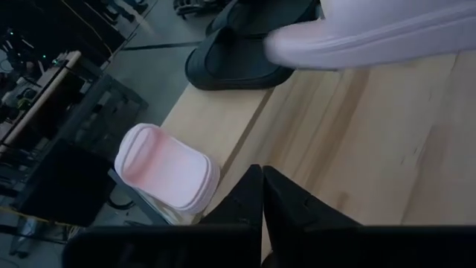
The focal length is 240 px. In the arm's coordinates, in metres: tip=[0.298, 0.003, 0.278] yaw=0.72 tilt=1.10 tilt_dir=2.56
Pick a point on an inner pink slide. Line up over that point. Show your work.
Inner pink slide: pixel (161, 167)
Where the gripper would land: below the picture
Error right in the picture ≈ -0.213 m
Error up in the picture ≈ 0.139 m
Picture right, in the arm's axes = (cos(yaw), sin(yaw)) = (cos(0.72), sin(0.72)) = (0.752, 0.659)
Picture up, in the arm's axes = (-sin(yaw), cos(yaw)) = (-0.659, 0.752)
Move = error right * picture right + error up * picture up = -0.213 * (0.752, 0.659) + 0.139 * (-0.659, 0.752) = (-0.252, -0.036) m
New position = tip + move = (0.298, 0.003) + (-0.252, -0.036) = (0.046, -0.033) m
Length of the move = sqrt((-0.252)^2 + (-0.036)^2) = 0.255 m
Already lined up (within 0.02 m)? 0.255 >= 0.02, so no
